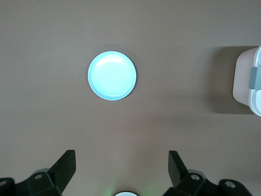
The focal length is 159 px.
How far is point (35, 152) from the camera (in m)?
0.685
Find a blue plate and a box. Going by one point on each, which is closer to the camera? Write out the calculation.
Blue plate: pixel (112, 75), depth ≈ 61.1 cm
Box: pixel (249, 79), depth ≈ 49.0 cm
Compare the depths: 49.0 < 61.1
Closer to the camera: box
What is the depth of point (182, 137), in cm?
64.9
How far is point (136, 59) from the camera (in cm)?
60.2
